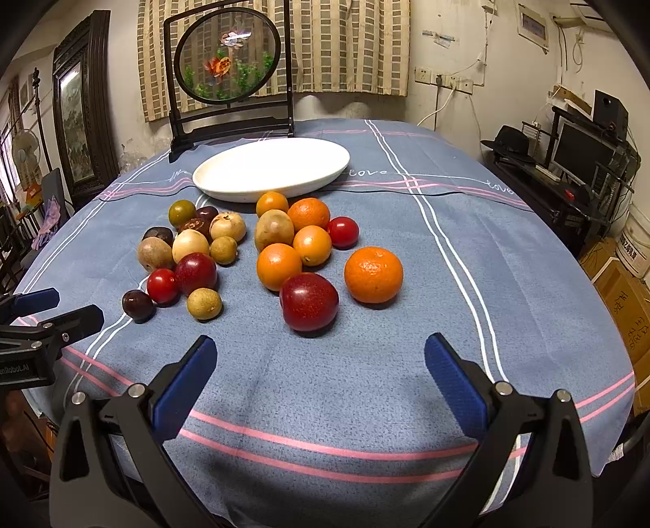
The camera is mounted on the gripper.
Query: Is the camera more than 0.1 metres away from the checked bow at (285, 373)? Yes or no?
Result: I can't spot any checked bow.
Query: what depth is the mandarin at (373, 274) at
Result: 0.173 metres
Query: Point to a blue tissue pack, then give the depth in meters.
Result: This photo doesn't show any blue tissue pack.
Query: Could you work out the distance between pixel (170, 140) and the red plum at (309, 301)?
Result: 1.583 metres
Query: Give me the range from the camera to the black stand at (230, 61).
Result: 0.460 metres
